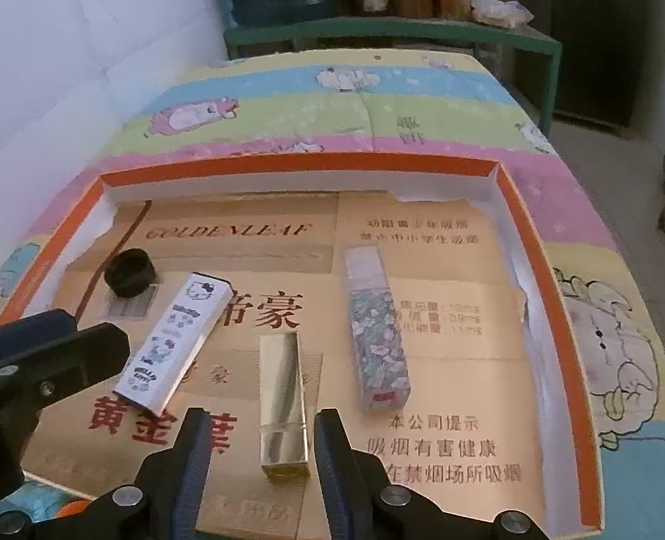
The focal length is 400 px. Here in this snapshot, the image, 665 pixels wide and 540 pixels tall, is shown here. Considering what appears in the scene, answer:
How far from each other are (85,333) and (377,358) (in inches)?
4.38

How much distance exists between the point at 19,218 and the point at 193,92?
312 mm

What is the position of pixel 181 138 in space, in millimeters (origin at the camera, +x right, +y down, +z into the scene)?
(-152, -142, 383)

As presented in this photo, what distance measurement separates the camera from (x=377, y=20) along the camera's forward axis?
786 mm

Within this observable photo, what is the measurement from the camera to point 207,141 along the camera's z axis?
36.9 cm

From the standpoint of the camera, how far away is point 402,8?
0.817 metres

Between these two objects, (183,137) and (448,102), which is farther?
(448,102)

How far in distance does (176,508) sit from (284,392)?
86mm

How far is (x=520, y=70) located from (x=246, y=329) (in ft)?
7.635

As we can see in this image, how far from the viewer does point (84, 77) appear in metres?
0.376

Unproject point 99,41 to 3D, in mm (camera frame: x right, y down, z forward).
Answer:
(-281, -311, 392)

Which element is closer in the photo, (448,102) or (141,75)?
(448,102)

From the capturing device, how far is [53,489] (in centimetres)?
13.1

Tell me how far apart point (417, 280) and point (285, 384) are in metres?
0.097

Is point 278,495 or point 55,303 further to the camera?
point 55,303

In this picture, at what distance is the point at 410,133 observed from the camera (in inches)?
13.95

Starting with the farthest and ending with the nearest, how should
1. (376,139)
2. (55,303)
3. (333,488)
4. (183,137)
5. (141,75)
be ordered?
(141,75) → (183,137) → (376,139) → (55,303) → (333,488)

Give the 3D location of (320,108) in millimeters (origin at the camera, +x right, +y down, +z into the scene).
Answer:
(-7, -173, 403)

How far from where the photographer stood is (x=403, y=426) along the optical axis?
15.8cm

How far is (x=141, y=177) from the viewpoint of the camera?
27.7cm

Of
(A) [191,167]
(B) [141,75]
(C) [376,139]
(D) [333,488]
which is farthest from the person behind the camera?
(B) [141,75]

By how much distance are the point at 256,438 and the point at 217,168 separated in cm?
19.3

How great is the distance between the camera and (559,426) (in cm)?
14.3
